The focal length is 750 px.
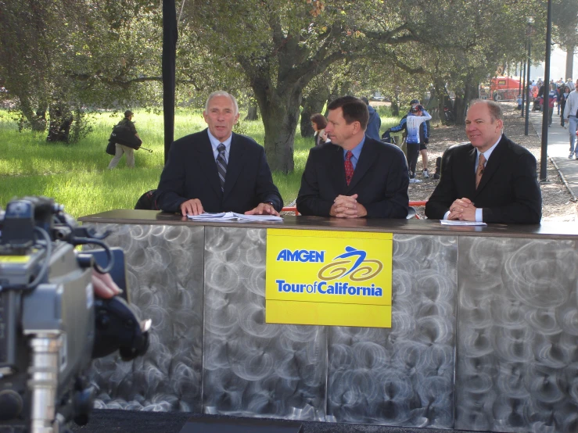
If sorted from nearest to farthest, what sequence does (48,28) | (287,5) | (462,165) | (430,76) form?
(462,165)
(48,28)
(287,5)
(430,76)

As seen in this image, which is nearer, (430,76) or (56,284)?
(56,284)

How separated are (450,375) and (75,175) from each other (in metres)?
16.2

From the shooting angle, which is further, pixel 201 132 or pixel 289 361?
pixel 201 132

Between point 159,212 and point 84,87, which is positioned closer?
point 159,212

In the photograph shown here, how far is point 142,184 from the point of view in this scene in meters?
16.8

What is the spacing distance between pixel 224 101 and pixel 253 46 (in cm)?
892

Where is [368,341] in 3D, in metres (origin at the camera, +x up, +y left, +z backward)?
(-0.80, -0.51, -4.77)

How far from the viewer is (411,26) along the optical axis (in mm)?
21953

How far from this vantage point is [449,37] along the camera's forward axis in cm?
2178

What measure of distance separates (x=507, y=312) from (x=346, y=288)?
1010 millimetres

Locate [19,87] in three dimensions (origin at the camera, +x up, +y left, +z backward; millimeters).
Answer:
(1895, 3949, -10953)

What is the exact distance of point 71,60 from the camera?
14.9 metres

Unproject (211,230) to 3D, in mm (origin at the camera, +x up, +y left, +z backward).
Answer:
(-90, 508, -4914)

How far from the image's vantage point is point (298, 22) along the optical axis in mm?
13984

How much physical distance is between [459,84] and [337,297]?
1004 inches

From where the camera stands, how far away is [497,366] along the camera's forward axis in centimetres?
466

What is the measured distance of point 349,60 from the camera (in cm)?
2175

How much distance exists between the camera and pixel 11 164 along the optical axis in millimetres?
21516

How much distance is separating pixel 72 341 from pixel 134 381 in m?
3.03

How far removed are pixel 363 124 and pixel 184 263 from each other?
1765 mm

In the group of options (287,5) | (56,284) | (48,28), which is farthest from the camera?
(287,5)

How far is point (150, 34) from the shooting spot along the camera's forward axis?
17.3 metres
